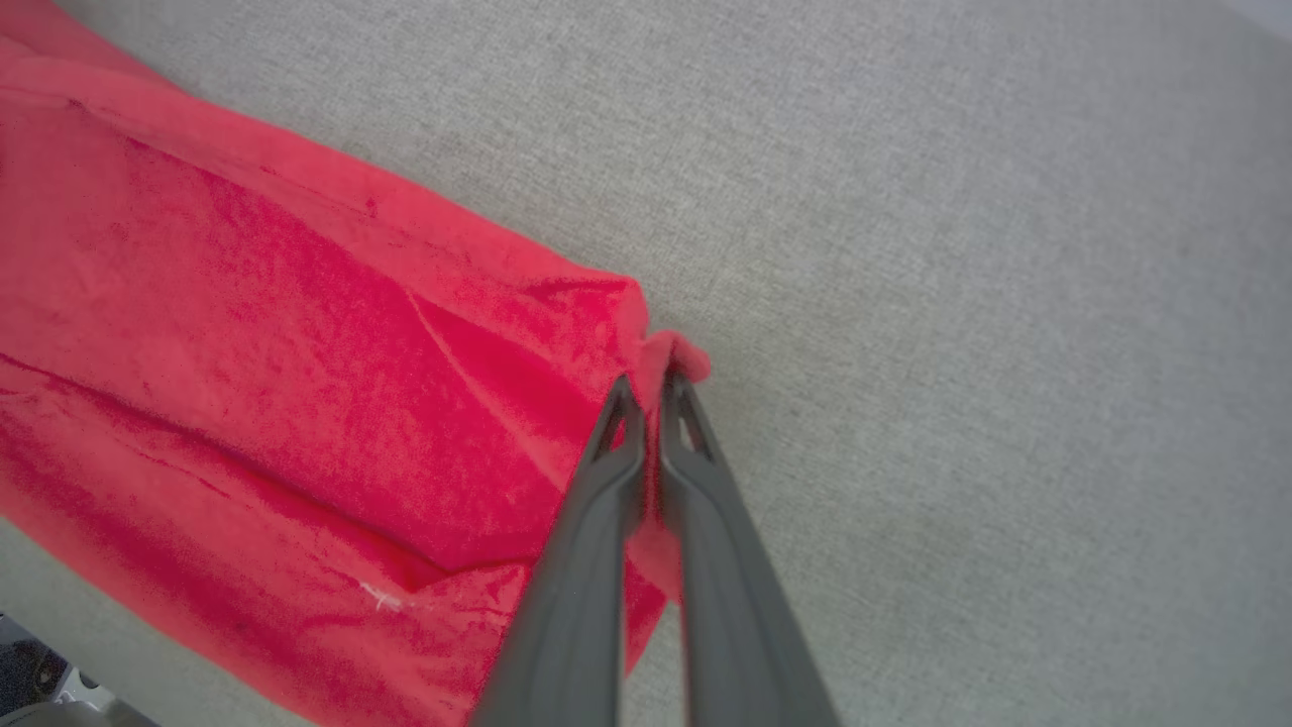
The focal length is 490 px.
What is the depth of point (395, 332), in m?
0.168
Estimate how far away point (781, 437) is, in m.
0.168
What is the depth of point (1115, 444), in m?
0.171
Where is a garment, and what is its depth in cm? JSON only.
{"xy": [302, 384], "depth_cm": 16.7}
